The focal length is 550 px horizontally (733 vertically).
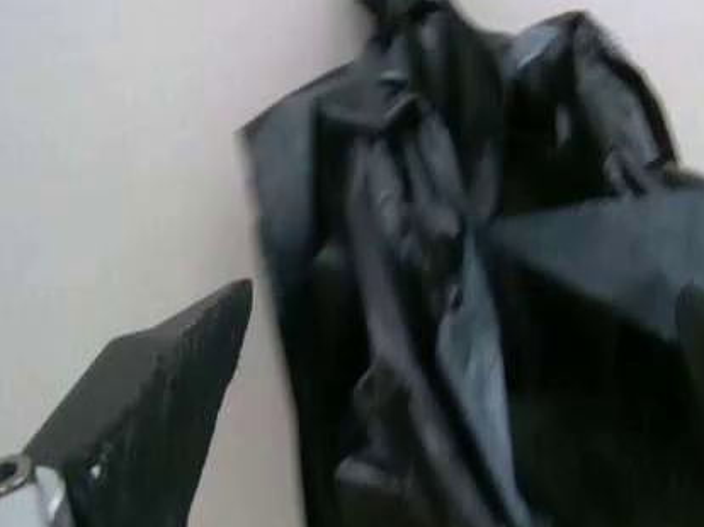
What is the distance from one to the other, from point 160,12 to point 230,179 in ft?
0.321

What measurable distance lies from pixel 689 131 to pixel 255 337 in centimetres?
47.5

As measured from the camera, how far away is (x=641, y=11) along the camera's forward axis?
525 millimetres

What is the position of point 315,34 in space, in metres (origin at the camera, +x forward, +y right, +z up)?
(0.444, -0.027, 0.133)

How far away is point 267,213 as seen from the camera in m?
0.374

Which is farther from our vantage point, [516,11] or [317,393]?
[516,11]

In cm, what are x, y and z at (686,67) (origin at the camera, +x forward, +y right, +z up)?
(54.7, 35.2, 15.6)

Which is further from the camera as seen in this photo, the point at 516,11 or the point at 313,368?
the point at 516,11

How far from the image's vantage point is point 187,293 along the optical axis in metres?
0.436

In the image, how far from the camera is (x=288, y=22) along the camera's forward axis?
1.435 ft

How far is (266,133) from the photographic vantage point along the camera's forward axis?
1.236ft

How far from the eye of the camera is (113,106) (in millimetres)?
412

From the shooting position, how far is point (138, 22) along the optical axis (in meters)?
0.411

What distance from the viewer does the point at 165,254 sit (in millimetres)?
429

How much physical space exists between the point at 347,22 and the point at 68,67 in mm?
199

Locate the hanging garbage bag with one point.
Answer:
(456, 383)

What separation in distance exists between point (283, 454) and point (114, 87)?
0.805 feet
